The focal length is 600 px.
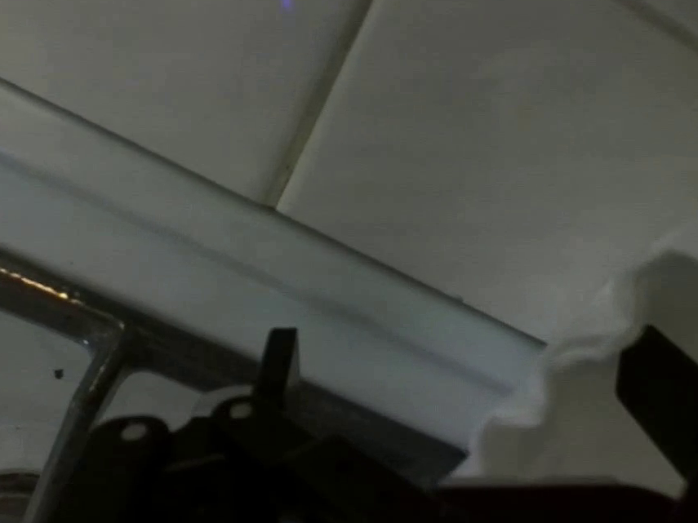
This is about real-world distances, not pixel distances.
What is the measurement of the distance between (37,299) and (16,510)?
0.309ft

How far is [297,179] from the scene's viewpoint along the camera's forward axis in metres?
0.153

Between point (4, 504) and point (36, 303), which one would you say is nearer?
point (36, 303)

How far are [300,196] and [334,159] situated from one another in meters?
0.013

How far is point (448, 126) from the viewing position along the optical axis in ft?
0.482

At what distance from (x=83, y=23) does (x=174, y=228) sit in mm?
52

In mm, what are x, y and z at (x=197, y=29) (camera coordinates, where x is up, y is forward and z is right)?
(53, 138, -35)

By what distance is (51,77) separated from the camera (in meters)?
0.143

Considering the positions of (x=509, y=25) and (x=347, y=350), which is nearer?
(x=509, y=25)

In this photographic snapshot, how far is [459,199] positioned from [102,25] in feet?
0.310

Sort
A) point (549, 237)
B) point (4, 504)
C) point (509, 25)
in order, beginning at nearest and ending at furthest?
point (509, 25)
point (549, 237)
point (4, 504)

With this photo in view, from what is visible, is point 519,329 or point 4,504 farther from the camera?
point 4,504

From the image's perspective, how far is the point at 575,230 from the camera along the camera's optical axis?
158 millimetres

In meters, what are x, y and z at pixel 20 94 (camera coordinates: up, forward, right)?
(0.040, 0.145, -0.079)

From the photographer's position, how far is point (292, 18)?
137mm

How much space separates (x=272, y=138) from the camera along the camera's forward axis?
14.8 cm

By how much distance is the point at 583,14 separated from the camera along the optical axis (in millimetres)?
136

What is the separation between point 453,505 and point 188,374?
0.114 m

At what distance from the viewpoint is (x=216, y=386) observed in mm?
179

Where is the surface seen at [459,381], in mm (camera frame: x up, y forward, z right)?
(-37, 181, 33)

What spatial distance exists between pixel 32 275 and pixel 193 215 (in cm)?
5.1

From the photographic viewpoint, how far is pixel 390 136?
148 millimetres

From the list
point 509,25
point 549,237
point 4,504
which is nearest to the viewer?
point 509,25
